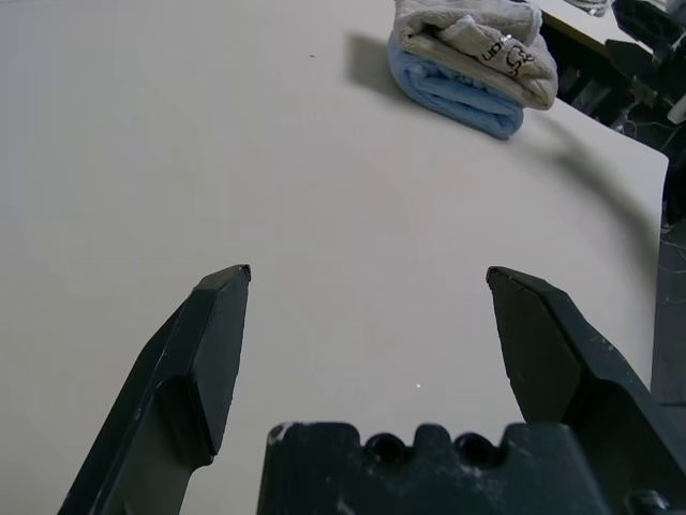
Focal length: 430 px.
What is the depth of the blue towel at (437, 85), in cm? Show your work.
True size ≈ 15.6 cm
Edges: (388, 58), (518, 129)
Apparent size = √((518 − 388)² + (129 − 58)²) = 148 px
Distance = focal length × true size / apparent size = 430 × 15.6 / 148 = 45.3 cm
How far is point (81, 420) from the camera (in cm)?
18.0
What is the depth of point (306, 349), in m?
0.227
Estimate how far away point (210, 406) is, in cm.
8.5
